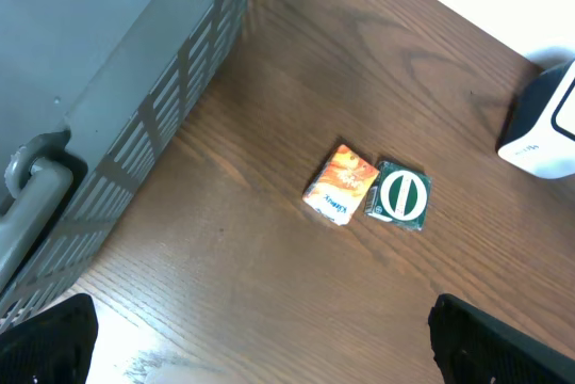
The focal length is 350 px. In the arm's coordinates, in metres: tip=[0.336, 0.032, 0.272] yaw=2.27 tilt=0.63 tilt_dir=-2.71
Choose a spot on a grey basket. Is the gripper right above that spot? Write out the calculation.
Grey basket: at (81, 164)
Where the gripper would land: (208, 263)
Error right in the image ~ -0.073 m
Error up in the image ~ 0.058 m
Image right, in the arm's axes = (cos(yaw), sin(yaw)) = (cos(2.27), sin(2.27)) = (-0.644, 0.765)
Image up, in the arm's axes = (-sin(yaw), cos(yaw)) = (-0.765, -0.644)
Move = error right * image right + error up * image up = -0.073 * (-0.644, 0.765) + 0.058 * (-0.765, -0.644) = (0.003, -0.093) m
Goal = tip + move = (0.336, 0.032) + (0.003, -0.093) = (0.339, -0.061) m
Length of the move = sqrt(0.003**2 + (-0.093)**2) = 0.093 m
Lined up (within 0.02 m)? 0.093 >= 0.02, so no
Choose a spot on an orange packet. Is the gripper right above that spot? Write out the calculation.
Orange packet: at (337, 191)
Where the gripper would land: (208, 263)
Error right in the image ~ 0.131 m
Error up in the image ~ 0.077 m
Image right, in the arm's axes = (cos(yaw), sin(yaw)) = (cos(2.27), sin(2.27)) = (-0.644, 0.765)
Image up, in the arm's axes = (-sin(yaw), cos(yaw)) = (-0.765, -0.644)
Move = error right * image right + error up * image up = 0.131 * (-0.644, 0.765) + 0.077 * (-0.765, -0.644) = (-0.143, 0.051) m
Goal = tip + move = (0.336, 0.032) + (-0.143, 0.051) = (0.193, 0.083) m
Length of the move = sqrt((-0.143)**2 + 0.051**2) = 0.152 m
Lined up (within 0.02 m)? 0.152 >= 0.02, so no
